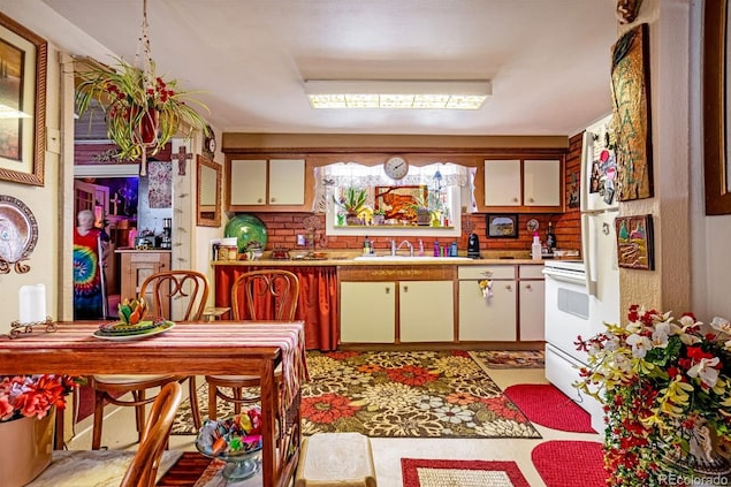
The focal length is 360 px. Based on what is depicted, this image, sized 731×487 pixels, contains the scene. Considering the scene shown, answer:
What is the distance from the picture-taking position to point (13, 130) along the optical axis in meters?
1.65

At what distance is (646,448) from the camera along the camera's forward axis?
113 cm

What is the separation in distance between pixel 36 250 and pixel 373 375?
239cm

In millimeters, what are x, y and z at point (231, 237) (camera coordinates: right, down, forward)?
(-1496, -65, 3988)

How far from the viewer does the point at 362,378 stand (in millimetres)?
2985

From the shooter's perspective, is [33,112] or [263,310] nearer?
[33,112]

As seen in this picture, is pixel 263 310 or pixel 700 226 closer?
pixel 700 226

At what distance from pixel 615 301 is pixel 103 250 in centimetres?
557

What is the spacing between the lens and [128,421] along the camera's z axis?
229 cm

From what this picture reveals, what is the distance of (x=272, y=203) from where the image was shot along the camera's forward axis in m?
4.01

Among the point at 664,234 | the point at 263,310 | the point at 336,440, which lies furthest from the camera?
the point at 263,310

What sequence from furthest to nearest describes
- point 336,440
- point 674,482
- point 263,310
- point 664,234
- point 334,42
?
point 263,310 > point 334,42 > point 336,440 > point 664,234 > point 674,482

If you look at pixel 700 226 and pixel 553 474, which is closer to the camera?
pixel 700 226

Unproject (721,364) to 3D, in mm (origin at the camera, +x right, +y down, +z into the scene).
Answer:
(1053, 358, 1056)

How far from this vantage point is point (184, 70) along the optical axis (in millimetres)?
2554

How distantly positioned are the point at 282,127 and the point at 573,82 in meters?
2.68

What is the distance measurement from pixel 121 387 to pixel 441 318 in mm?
2797

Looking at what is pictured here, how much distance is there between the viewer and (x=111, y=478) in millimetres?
1321

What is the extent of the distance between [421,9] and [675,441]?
6.83 feet

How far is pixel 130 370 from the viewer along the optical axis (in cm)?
129

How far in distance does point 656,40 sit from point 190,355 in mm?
2058

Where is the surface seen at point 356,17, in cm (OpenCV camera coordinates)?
(-5, -122, 193)

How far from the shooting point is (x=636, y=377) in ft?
3.77
